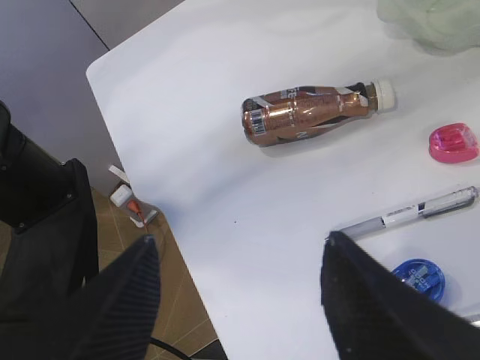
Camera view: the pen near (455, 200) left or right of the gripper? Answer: Pretty sure it's right.
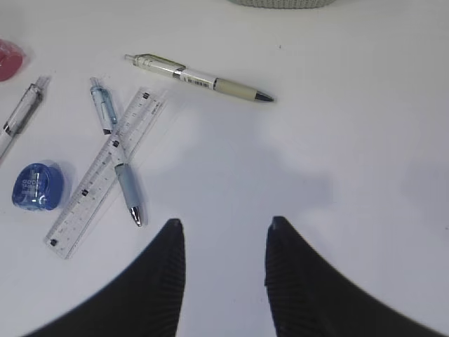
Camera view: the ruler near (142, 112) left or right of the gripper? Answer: Pretty sure it's left.
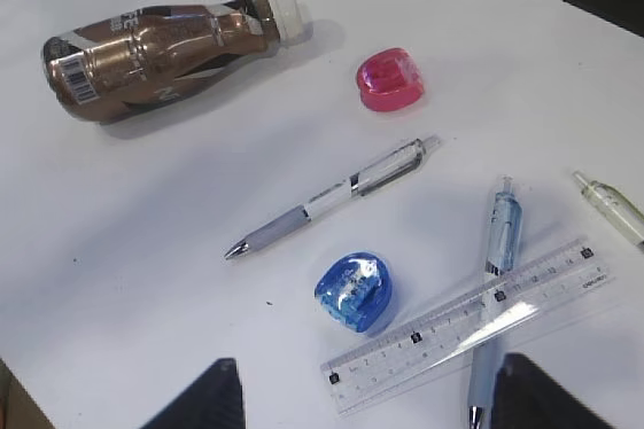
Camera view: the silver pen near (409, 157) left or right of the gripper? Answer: Pretty sure it's right.
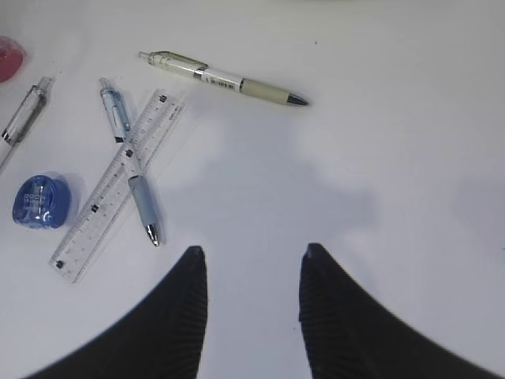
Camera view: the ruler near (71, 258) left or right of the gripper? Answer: Pretty sure it's left.
